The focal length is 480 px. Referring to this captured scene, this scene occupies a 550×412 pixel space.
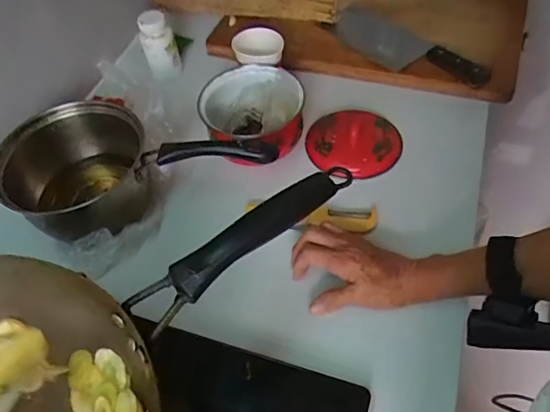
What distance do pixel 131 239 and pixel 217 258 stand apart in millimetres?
274

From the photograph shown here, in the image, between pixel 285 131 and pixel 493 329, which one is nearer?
pixel 493 329

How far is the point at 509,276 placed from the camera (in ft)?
1.396

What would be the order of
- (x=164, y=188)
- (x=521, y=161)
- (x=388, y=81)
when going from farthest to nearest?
(x=521, y=161) → (x=388, y=81) → (x=164, y=188)

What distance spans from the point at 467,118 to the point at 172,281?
61.1 centimetres

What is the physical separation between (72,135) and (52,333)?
286 millimetres

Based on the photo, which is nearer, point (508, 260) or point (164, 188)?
point (508, 260)

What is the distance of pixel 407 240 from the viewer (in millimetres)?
1125

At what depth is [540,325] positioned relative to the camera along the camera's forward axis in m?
0.413

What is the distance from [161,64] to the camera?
2.458ft

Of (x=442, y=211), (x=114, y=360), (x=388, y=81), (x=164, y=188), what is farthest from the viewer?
(x=442, y=211)

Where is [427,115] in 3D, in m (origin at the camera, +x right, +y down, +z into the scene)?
(0.248, -0.146, 0.775)

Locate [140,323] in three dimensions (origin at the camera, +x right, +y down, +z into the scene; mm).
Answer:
(-144, 126, 510)

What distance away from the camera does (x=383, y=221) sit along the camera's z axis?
1.086 metres

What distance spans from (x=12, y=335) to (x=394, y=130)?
50.5cm

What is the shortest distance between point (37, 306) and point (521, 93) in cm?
94.0

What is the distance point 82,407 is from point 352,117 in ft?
1.557

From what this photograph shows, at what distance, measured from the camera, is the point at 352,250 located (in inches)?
19.70

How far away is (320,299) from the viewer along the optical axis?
0.501 m

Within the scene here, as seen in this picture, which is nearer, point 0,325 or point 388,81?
point 0,325

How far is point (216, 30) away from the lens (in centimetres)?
82.8

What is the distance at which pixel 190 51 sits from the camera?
31.85 inches

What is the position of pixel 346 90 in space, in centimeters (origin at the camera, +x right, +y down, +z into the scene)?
(11.5, -18.5, 76.6)
